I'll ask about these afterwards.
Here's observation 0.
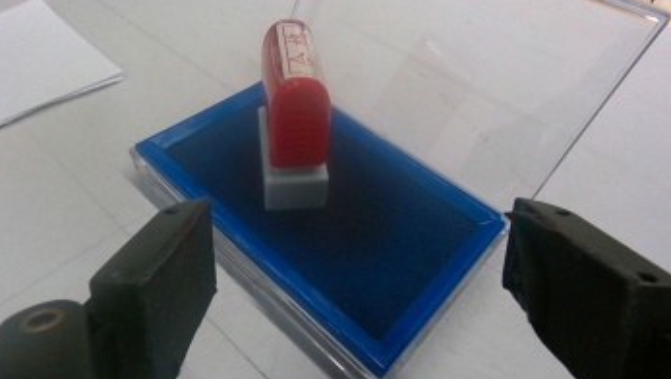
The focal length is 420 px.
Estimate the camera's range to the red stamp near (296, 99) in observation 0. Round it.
Depth: 13 centimeters.

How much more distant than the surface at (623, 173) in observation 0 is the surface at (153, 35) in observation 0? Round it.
The surface at (153, 35) in observation 0 is farther by 4 centimeters.

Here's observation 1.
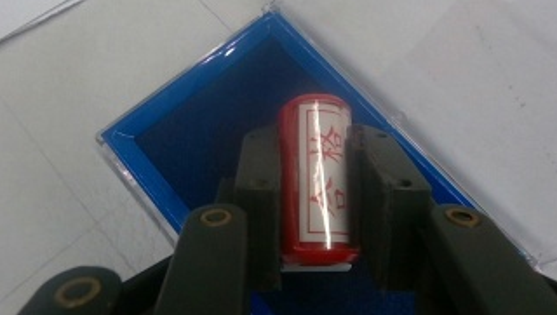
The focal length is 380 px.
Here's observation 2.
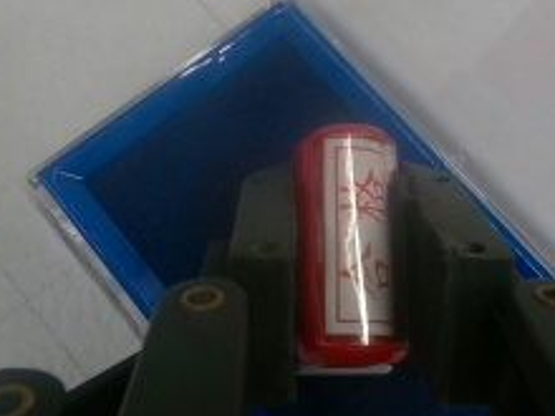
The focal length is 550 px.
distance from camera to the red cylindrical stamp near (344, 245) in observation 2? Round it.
Its depth is about 9 centimeters.

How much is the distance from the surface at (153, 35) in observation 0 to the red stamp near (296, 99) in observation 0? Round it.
That's roughly 18 centimeters.

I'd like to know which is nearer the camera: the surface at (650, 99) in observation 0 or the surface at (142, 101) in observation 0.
That's the surface at (142, 101) in observation 0.

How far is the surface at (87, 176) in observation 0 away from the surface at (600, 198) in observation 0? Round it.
It's about 24 centimeters.

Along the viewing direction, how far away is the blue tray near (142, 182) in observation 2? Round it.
Depth: 14 centimeters.

